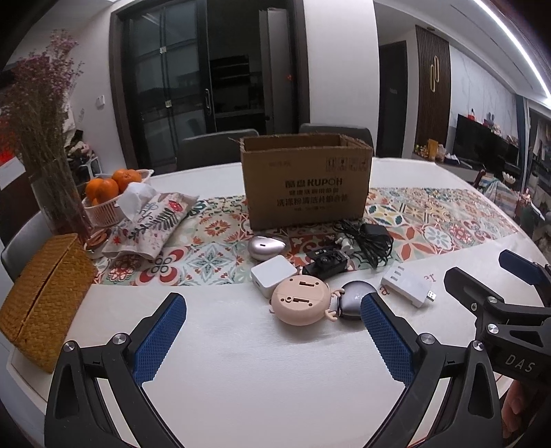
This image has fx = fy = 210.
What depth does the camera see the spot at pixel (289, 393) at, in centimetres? 17 cm
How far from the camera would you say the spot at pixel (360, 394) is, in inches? 6 in
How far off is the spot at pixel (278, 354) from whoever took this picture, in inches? 8 in
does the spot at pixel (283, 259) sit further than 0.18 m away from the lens yes
